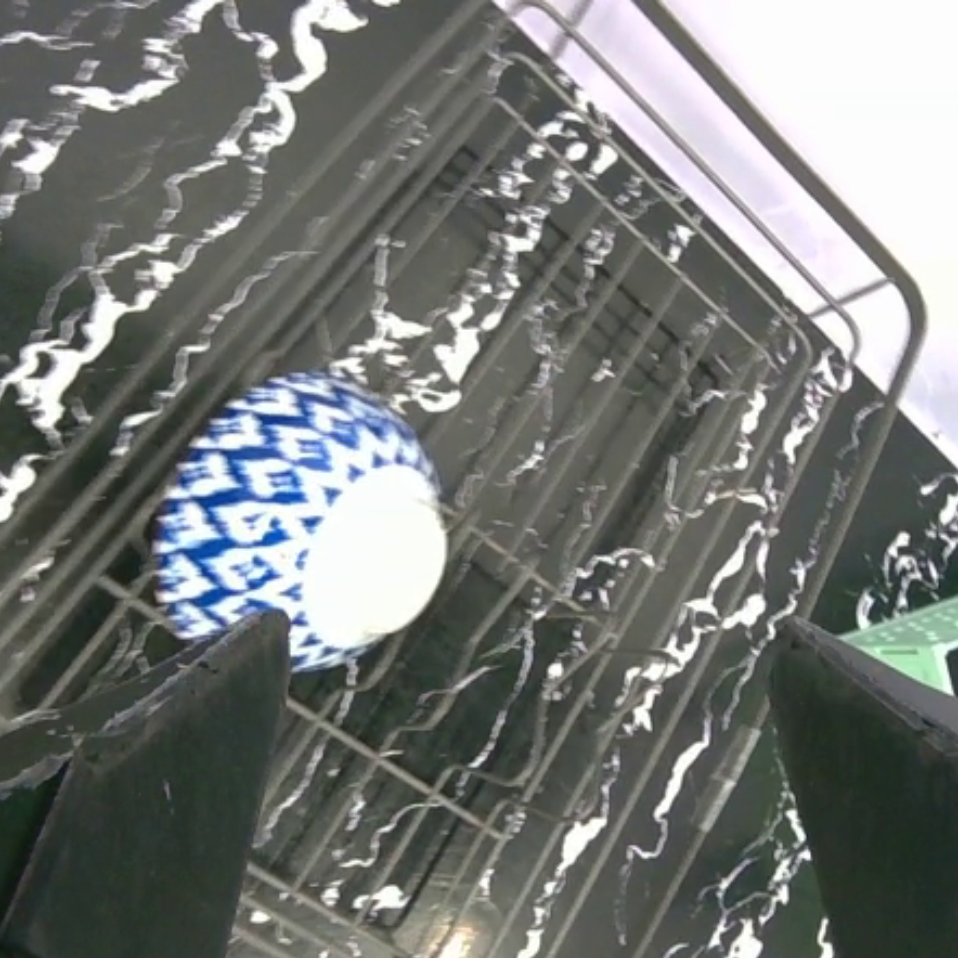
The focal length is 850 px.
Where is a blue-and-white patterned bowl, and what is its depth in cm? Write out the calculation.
Location: (298, 510)
Opposite edges: (175, 483), (443, 560)
Apparent size = sqrt((443 - 175)^2 + (560 - 483)^2) = 279 px
Actual size ≈ 9.6 cm
Depth = focal length * actual size / apparent size = 850 * 9.6 / 279 = 29.2 cm
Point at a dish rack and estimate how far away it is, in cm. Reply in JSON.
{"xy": [605, 380], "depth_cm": 46.5}
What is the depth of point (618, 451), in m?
0.46
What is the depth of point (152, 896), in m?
0.10
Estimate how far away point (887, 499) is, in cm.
54.6
